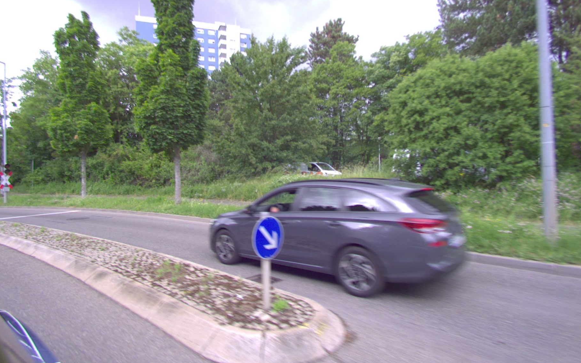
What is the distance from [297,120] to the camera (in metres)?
20.5

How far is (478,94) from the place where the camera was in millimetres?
10973

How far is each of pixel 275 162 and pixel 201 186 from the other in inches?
204

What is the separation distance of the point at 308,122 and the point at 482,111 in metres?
12.9

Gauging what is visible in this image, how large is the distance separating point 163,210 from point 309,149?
11.8 metres

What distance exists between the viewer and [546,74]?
5664 millimetres

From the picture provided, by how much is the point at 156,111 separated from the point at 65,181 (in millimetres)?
24353

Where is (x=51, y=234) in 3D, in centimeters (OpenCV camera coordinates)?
(-594, 129, 780)

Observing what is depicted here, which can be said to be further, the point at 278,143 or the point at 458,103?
the point at 278,143

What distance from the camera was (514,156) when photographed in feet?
34.1

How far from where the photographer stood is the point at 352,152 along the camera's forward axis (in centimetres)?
3212

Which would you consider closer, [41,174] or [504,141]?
[504,141]

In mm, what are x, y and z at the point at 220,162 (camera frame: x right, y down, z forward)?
(-5210, -1378, 23735)

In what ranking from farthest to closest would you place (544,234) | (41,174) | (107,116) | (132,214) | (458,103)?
(41,174)
(107,116)
(132,214)
(458,103)
(544,234)

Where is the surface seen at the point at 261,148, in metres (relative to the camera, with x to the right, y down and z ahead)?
(-1.88, -2.06, 20.50)

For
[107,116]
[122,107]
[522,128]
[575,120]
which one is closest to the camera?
[575,120]

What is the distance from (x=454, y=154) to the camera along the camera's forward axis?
11186mm

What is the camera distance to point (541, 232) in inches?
120

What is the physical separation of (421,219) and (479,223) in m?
0.55

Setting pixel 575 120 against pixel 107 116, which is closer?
pixel 575 120

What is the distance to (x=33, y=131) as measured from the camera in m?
33.7

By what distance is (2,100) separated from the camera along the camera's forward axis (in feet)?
82.2

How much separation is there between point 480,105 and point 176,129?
11.9m
